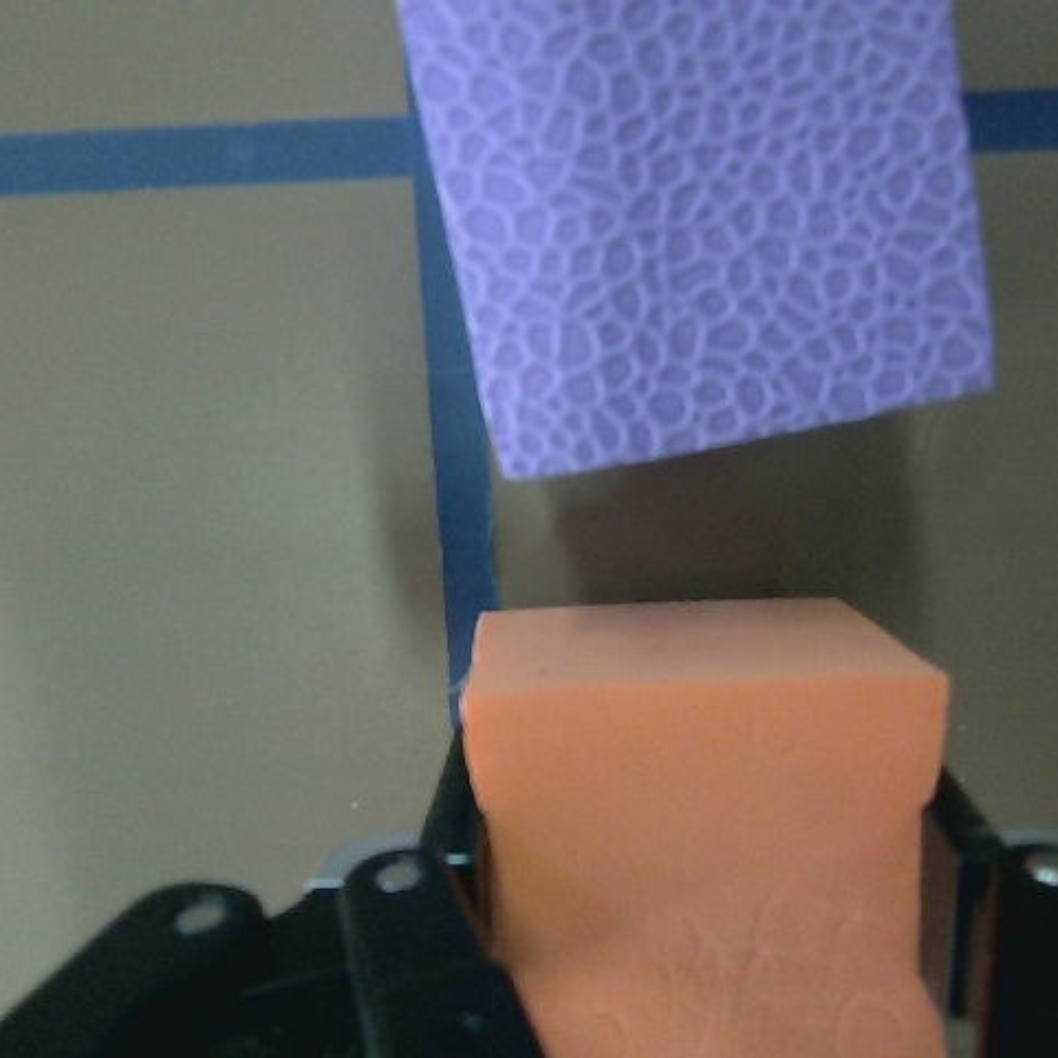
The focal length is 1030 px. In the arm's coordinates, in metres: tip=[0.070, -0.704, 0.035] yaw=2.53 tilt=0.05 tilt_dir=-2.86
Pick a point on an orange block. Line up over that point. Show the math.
Orange block: pixel (708, 750)
Spot straight below the gripper: (689, 776)
Gap right in the image: about 0.000 m
Gap up in the image: about 0.016 m
Image right, in the arm's axes = (cos(yaw), sin(yaw)) = (cos(2.53), sin(2.53)) = (-0.819, 0.574)
Image up, in the arm's axes = (-sin(yaw), cos(yaw)) = (-0.574, -0.819)
Move = gap right * image right + gap up * image up = 0.000 * (-0.819, 0.574) + 0.016 * (-0.574, -0.819) = (-0.009, -0.013) m
Target = tip + move = (0.070, -0.704) + (-0.009, -0.013) = (0.061, -0.717) m
Distance to move = sqrt((-0.009)^2 + (-0.013)^2) = 0.016 m
Lined up already (within 0.02 m)? 0.016 < 0.02, so yes
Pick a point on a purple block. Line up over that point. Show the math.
Purple block: pixel (699, 219)
Spot straight below the gripper: (689, 776)
Gap right in the image: about 0.000 m
Gap up in the image: about 0.079 m
Image right, in the arm's axes = (cos(yaw), sin(yaw)) = (cos(2.53), sin(2.53)) = (-0.819, 0.574)
Image up, in the arm's axes = (-sin(yaw), cos(yaw)) = (-0.574, -0.819)
Move = gap right * image right + gap up * image up = 0.000 * (-0.819, 0.574) + 0.079 * (-0.574, -0.819) = (-0.045, -0.065) m
Target = tip + move = (0.070, -0.704) + (-0.045, -0.065) = (0.025, -0.769) m
Distance to move = sqrt((-0.045)^2 + (-0.065)^2) = 0.079 m
Lined up already (within 0.02 m)? 0.079 >= 0.02, so no
